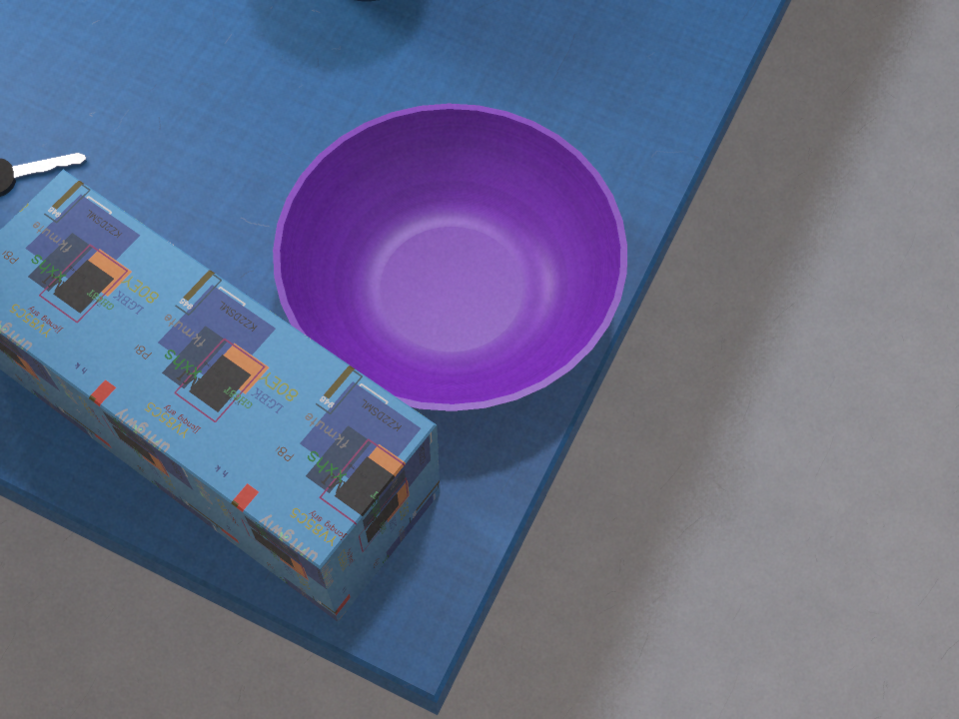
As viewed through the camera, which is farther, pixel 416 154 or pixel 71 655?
pixel 71 655

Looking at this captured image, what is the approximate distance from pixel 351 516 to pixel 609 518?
0.84 metres

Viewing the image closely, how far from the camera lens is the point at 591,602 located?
1.26 metres

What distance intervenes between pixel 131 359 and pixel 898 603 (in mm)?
956

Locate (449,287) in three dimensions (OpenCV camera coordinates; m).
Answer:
(-0.014, -0.033, 0.601)

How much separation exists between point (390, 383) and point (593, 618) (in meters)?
0.74

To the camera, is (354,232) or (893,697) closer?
(354,232)

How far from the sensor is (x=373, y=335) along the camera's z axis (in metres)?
0.59

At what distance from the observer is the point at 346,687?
122.2 cm

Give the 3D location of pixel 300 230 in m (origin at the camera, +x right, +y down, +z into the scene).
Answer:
(-0.079, -0.057, 0.583)

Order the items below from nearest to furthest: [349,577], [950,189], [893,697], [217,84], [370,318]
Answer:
[349,577] < [370,318] < [217,84] < [893,697] < [950,189]

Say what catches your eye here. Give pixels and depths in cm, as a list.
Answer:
- bowl (452, 255): 60.9 cm

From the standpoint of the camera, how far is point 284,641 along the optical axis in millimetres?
1240

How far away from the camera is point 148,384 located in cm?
50.0

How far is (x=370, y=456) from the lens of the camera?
0.49 m

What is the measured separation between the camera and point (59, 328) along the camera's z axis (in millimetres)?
510

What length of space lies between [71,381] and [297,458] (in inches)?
3.64

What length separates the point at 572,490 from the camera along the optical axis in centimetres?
130.8
